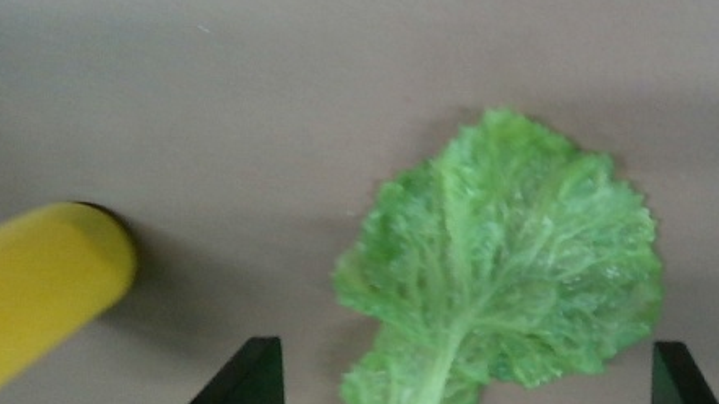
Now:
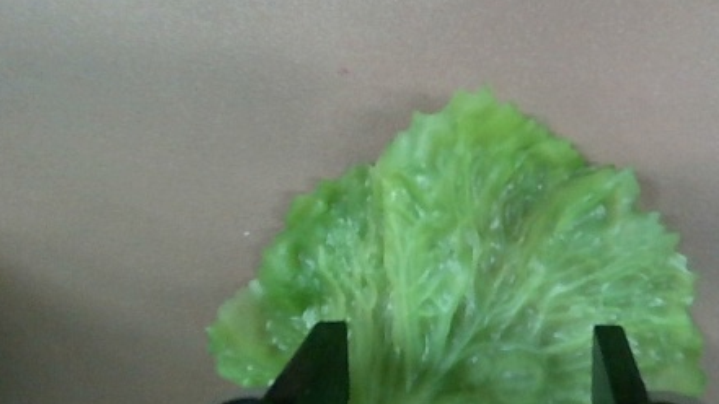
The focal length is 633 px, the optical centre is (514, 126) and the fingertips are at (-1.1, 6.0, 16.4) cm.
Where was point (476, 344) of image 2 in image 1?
[510, 276]
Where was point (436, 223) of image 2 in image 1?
[478, 198]
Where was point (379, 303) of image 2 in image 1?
[442, 253]
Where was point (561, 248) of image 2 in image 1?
[563, 209]
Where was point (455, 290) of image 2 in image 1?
[494, 241]
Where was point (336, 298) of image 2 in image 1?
[413, 251]
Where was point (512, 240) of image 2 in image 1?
[529, 206]
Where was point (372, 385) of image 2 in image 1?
[442, 306]
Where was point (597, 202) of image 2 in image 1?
[586, 177]
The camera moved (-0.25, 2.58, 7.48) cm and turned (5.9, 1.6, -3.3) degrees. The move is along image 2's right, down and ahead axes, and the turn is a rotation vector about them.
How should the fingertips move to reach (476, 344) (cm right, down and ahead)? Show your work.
Same point in image 1: (510, 276)
Lens distortion: small
With the camera's turn undone = (510, 276) rotated by (-5.9, -1.6, 3.3) degrees = (481, 346)
Parallax in x = 481 - 476 = 5 px, too small to triangulate
Depth by eye ≈ 15.6 cm
Right of the camera = (x - centre x) * depth / focal length = (476 - 514) * 15.6 / 633 = -0.9 cm
Down from the camera = (y - centre y) * depth / focal length = (344 - 126) * 15.6 / 633 = 5.4 cm
From the fingertips = (right, down, depth) - fingertips = (-0.9, 5.4, 15.6) - (-1.1, 6.0, 16.4) = (0.2, -0.6, -0.8) cm
Would the fingertips close on that exact spot? yes
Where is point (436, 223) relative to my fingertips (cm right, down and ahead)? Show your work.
Same point in image 1: (478, 198)
Lens distortion: small
With the camera's turn undone = (478, 198) rotated by (-5.9, -1.6, 3.3) degrees = (453, 262)
Parallax in y = 262 - 223 = 39 px
Pixels from centre = 262 - 126 = 136 px
Depth = (focal length * move down - pixels from centre * move ahead) / parallax = (633 * 2.58 - 136 * 7.48) / 39 = (1633.14 - 1017.28) / 39 = 615.86 / 39 = 15.8 cm
Right of the camera = (x - centre x) * depth / focal length = (436 - 514) * 15.8 / 633 = -1.9 cm
Down from the camera = (y - centre y) * depth / focal length = (223 - 126) * 15.8 / 633 = 2.4 cm
From the fingertips = (right, down, depth) - fingertips = (-1.9, 2.4, 15.8) - (-1.1, 6.0, 16.4) = (-0.8, -3.6, -0.6) cm
Would the fingertips close on that exact spot? no
